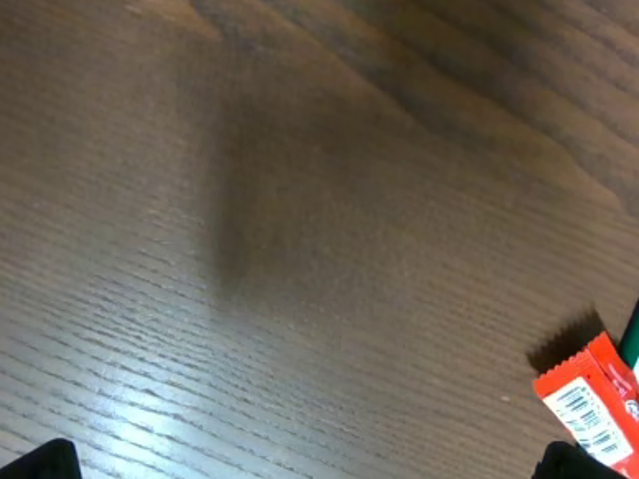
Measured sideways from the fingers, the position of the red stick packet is 0.101 m to the right.
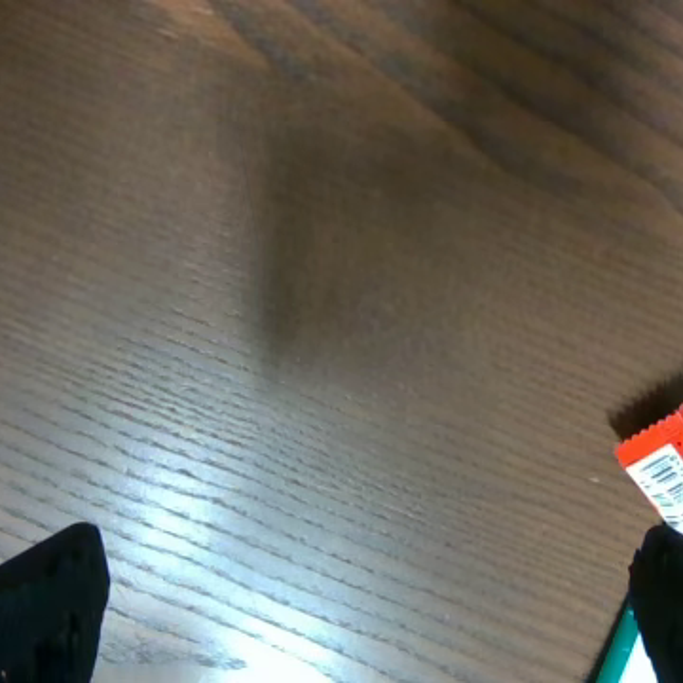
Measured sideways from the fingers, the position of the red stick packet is 0.097 m to the right.
